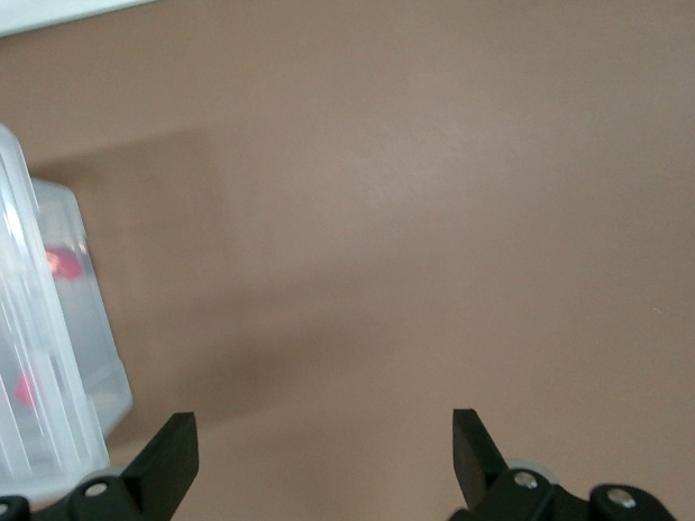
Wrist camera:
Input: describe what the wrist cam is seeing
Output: A clear plastic container with some pinkish-red spots sits at the left on a plain brown surface, with two black gripper fingers at the bottom.
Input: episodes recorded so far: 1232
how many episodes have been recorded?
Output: 1232 episodes have been recorded so far.
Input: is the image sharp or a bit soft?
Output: a bit soft
Input: Looking at this photo, what's the depth of the surface at (x=213, y=296), in mm? Return JSON.
Output: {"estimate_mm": 631}
Input: Work out how much farther the surface at (x=402, y=289) lies from the camera than the surface at (x=47, y=288) does. (in mm) Return JSON.
Output: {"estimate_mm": 170}
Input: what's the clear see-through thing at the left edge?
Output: a clear plastic container
Input: What depth would a depth sensor at the camera report for the box @ (x=94, y=372), in mm? Return JSON.
Output: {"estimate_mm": 589}
